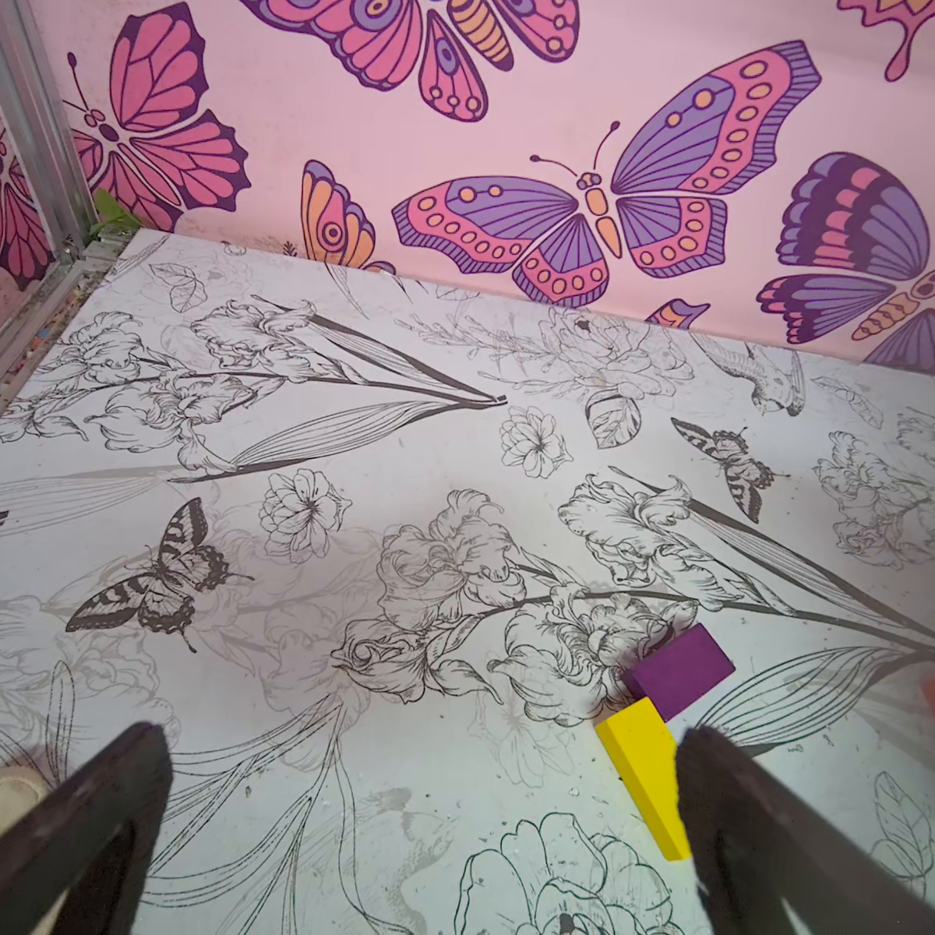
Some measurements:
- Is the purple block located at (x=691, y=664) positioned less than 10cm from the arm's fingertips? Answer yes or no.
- No
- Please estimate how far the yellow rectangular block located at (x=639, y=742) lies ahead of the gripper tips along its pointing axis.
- Approximately 11.4cm
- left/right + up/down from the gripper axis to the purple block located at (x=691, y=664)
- Right 15.0cm, down 14.1cm
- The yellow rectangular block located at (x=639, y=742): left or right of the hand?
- Right
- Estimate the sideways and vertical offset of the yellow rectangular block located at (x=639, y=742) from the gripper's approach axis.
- Right 10.9cm, down 15.2cm
